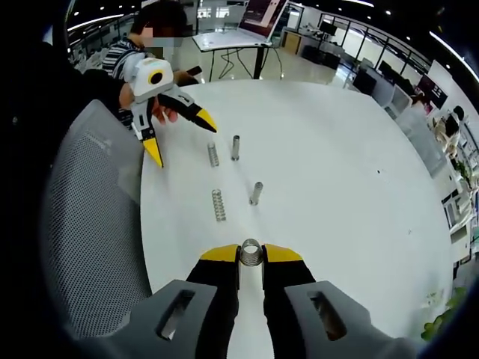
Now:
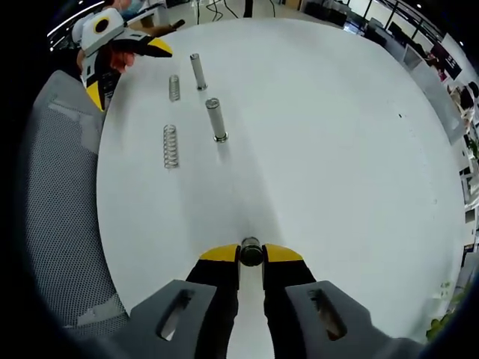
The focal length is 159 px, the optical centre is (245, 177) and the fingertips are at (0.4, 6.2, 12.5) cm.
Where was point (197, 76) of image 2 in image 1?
[231, 149]
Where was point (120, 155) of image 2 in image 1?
[169, 204]
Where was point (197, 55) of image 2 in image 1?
[238, 137]
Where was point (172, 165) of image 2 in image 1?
[221, 218]
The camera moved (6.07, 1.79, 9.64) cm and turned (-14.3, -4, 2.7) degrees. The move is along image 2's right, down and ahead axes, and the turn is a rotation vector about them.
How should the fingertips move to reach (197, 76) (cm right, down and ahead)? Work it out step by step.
Same point in image 1: (231, 149)
Lens distortion: too large to triangulate
Estimated depth ~ 17.8 cm
Right of the camera ~ -6.6 cm
Down from the camera ~ -13.8 cm
From the fingertips = (right, down, depth) - fingertips = (-6.6, -13.8, 17.8) - (0.4, 6.2, 12.5) = (-7.0, -20.0, 5.3) cm
Between the fingers? no
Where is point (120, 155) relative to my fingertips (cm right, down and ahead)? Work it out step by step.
Same point in image 1: (169, 204)
Lens distortion: too large to triangulate
Estimated depth ~ 17.0 cm
Right of the camera ~ -17.6 cm
Down from the camera ~ -3.1 cm
From the fingertips = (right, down, depth) - fingertips = (-17.6, -3.1, 17.0) - (0.4, 6.2, 12.5) = (-18.0, -9.3, 4.5) cm
Between the fingers? no
